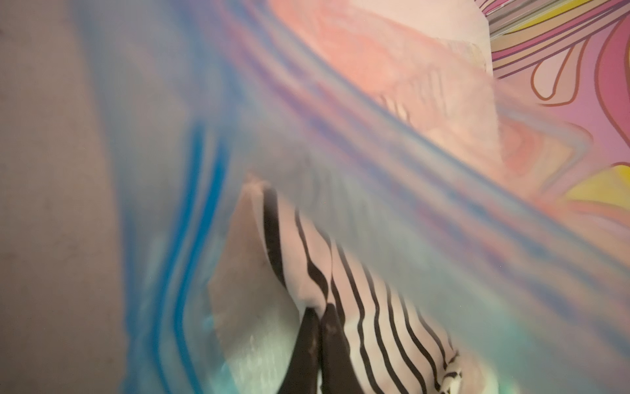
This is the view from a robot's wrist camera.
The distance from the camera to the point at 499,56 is 45 cm.
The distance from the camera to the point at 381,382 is 15 cm.
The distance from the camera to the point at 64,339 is 7 cm.
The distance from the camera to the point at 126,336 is 7 cm.
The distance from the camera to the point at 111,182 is 7 cm.
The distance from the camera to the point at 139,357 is 8 cm.
